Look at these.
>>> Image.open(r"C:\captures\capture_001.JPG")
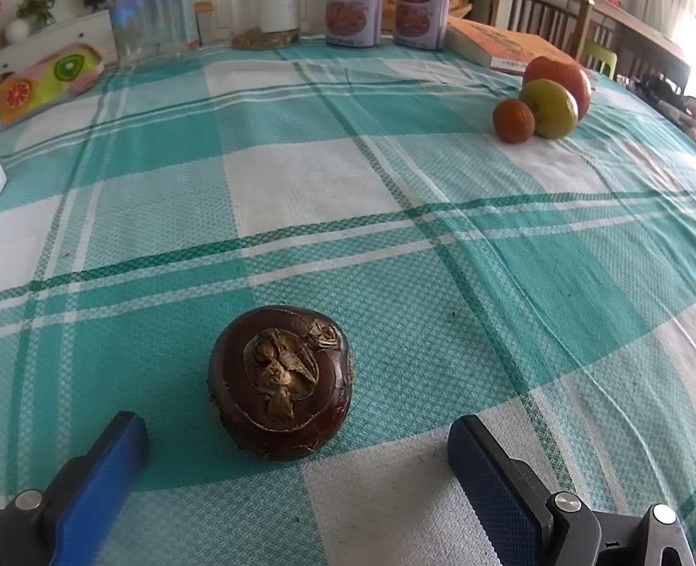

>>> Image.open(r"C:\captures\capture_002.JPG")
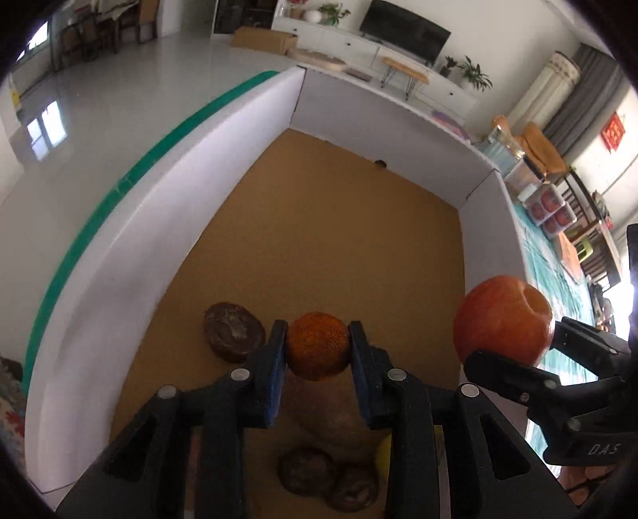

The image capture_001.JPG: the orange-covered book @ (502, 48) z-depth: 388mm
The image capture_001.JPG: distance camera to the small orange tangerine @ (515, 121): 240mm
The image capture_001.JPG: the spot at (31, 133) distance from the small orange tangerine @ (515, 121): 386mm
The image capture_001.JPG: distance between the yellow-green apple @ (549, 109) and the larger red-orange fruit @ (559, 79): 59mm
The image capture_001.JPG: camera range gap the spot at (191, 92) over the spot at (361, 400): 156mm
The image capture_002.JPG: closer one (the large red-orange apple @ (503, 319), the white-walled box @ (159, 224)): The large red-orange apple
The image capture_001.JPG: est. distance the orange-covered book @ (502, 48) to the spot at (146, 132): 405mm
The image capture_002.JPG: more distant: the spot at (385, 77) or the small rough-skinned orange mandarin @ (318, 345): The spot at (385, 77)
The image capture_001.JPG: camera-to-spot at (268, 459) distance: 98mm
